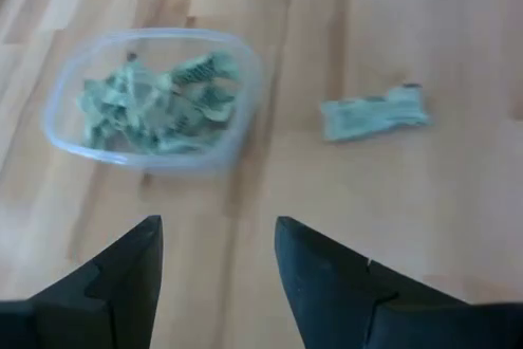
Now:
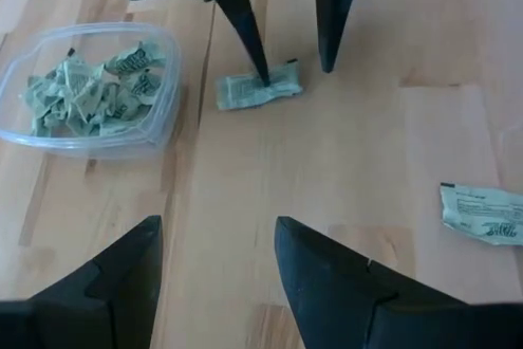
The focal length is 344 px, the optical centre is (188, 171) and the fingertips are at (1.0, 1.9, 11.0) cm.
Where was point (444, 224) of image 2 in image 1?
out of view
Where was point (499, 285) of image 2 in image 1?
out of view
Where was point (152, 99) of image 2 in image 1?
[220, 115]
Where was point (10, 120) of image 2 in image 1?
[63, 124]
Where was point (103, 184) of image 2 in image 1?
[159, 202]
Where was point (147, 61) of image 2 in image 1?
[215, 72]
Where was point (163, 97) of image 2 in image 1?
[236, 115]
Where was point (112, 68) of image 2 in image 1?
[175, 77]
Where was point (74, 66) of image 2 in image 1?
[138, 74]
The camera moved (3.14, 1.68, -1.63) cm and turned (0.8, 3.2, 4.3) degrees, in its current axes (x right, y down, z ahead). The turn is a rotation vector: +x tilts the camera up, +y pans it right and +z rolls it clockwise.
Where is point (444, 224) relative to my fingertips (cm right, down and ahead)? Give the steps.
In image 1: out of view, so can't triangulate
Depth by eye ≈ 18.0 cm
Right of the camera ≈ 13.6 cm
Down from the camera ≈ 2.8 cm
From the fingertips = (right, down, depth) - fingertips = (13.6, 2.8, 18.0) - (1.0, 1.9, 11.0) = (12.6, 0.9, 7.0) cm
Between the fingers? no
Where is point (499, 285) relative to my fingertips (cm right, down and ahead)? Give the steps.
In image 1: out of view, so can't triangulate
Depth by eye ≈ 16.4 cm
Right of the camera ≈ 15.0 cm
Down from the camera ≈ 5.5 cm
From the fingertips = (right, down, depth) - fingertips = (15.0, 5.5, 16.4) - (1.0, 1.9, 11.0) = (14.0, 3.6, 5.4) cm
Between the fingers? no
